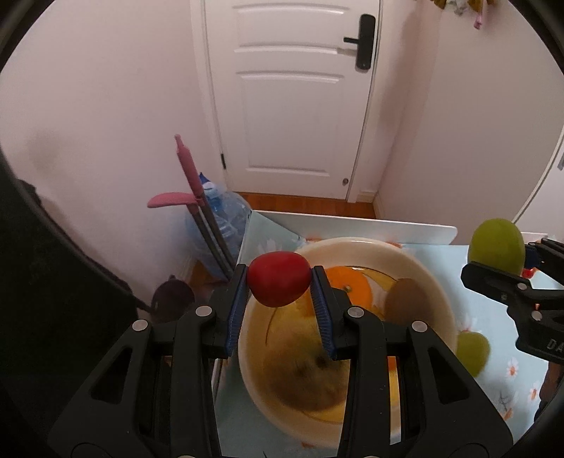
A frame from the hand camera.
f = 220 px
From where the picture was taken, the spot at pixel (296, 390) is about 10 cm away.
Of the spot at pixel (104, 176) and the spot at pixel (293, 130), the more distant from the viewpoint is the spot at pixel (293, 130).
Looking through the camera, the spot at pixel (349, 160) is about 113 cm away.
The spot at pixel (189, 274) lies at roughly 95 cm from the camera.
